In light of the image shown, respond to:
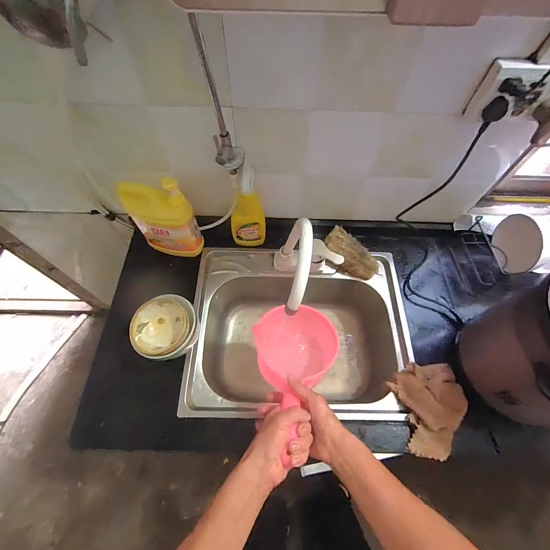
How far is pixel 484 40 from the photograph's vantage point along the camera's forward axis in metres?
0.418

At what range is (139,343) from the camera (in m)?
0.558

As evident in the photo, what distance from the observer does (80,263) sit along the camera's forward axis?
4.892 feet

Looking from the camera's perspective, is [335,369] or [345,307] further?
[345,307]

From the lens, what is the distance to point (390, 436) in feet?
1.824

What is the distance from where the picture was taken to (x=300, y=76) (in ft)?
1.506

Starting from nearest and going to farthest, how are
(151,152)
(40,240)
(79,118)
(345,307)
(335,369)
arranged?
(79,118) < (151,152) < (335,369) < (345,307) < (40,240)

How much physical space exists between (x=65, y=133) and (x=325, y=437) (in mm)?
699

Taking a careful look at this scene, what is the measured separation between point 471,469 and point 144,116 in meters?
1.593

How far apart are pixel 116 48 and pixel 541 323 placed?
776 mm

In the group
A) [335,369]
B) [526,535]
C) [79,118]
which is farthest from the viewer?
[526,535]

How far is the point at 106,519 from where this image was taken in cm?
97.9

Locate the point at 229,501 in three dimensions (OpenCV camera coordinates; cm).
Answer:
(-5.6, 27.8, 33.3)

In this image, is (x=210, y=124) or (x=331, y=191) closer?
(x=210, y=124)

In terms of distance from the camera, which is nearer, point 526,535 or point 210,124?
point 210,124

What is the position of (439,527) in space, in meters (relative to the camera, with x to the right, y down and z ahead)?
(0.181, 0.278, 0.298)

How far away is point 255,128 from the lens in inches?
20.69

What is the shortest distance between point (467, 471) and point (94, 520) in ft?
4.648

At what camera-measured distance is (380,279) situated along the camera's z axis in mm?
723

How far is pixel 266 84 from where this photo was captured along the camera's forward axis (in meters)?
0.473

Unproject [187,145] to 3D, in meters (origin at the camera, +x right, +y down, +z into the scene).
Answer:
(-0.187, -0.276, 0.577)

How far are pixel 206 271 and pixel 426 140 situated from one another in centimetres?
56.4

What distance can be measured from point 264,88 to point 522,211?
2.203 ft
